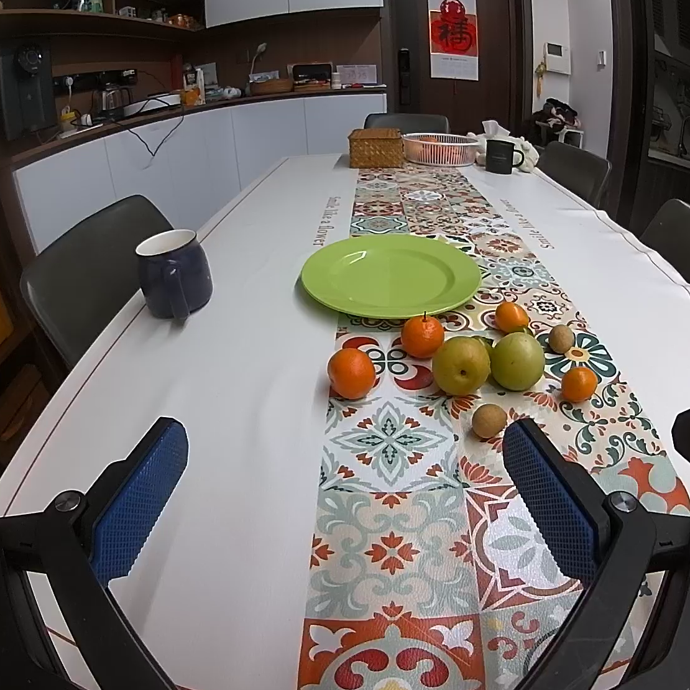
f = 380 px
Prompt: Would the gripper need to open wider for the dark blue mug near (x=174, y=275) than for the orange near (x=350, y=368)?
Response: Yes.

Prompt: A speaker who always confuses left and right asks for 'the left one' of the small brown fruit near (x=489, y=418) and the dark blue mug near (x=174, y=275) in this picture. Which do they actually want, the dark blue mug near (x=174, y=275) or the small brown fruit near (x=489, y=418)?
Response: The small brown fruit.

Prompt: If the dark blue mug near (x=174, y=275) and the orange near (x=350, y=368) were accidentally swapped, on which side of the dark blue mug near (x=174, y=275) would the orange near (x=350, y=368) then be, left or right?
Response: Left.

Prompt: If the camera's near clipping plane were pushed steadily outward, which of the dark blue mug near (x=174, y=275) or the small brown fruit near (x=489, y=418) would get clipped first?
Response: The small brown fruit.

